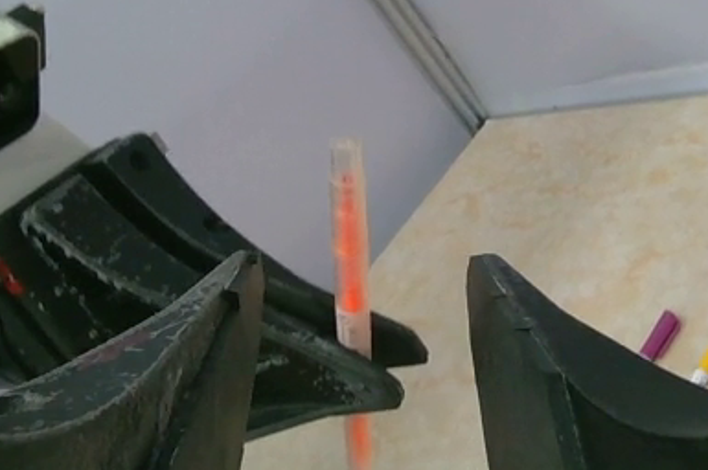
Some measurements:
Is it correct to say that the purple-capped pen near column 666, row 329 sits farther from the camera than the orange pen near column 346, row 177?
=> yes
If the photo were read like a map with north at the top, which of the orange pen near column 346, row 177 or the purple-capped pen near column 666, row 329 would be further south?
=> the purple-capped pen
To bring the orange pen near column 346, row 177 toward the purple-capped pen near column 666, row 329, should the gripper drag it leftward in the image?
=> no
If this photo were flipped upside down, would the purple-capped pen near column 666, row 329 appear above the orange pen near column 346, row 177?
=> yes
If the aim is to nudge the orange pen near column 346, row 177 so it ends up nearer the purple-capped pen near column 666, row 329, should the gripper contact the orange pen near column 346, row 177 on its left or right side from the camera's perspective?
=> left
